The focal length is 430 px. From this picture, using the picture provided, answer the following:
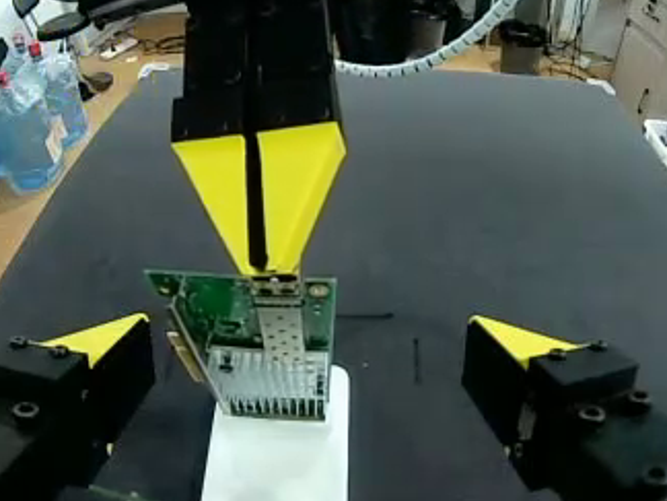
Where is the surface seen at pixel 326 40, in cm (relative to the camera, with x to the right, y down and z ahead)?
(-0.2, -5.9, 11.1)

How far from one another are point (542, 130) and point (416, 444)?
379 millimetres

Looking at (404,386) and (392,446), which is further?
(404,386)

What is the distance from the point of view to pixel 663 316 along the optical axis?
0.936 ft

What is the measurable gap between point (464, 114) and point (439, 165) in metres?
0.11

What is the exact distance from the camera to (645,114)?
4.832ft

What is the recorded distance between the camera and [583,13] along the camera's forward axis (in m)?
1.84

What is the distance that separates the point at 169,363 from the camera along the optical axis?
0.27 metres

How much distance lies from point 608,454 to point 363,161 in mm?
374

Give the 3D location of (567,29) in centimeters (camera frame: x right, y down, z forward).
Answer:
(144.2, -123.6, 208.0)

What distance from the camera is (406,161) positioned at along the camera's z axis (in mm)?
412

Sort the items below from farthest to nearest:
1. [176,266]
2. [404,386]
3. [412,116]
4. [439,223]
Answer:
[412,116], [439,223], [176,266], [404,386]

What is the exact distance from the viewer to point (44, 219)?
35.1 centimetres

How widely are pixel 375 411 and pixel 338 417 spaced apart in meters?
0.02

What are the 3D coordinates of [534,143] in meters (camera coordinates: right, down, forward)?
(0.225, -0.109, 0.435)

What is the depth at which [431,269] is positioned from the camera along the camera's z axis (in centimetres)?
32.9

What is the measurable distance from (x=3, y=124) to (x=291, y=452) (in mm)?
1692

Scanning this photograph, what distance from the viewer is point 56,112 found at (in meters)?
1.46

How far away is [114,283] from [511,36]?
7.554 feet

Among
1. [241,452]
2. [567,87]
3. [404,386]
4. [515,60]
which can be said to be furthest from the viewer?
[515,60]

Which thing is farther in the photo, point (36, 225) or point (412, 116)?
point (412, 116)

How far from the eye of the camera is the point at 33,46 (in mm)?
1347

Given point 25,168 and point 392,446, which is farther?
point 25,168
